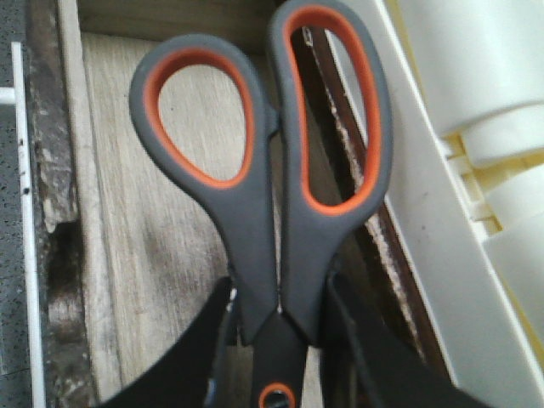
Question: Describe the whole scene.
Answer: A cutting tool with dark grey and orange handles is in the middle of the view, with dark gripper fingers at the bottom. Behind it is a worn wooden surface with raised, dark edges. White objects are on the right, and a dark grey surface shows at the left edge.

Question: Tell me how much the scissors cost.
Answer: I can't tell the price of the scissors from a photo.

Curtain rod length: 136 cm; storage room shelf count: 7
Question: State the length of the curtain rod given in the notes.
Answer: 136 cm

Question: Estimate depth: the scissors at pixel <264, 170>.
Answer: 11.2 cm

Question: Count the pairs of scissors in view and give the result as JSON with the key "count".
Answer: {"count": 1}

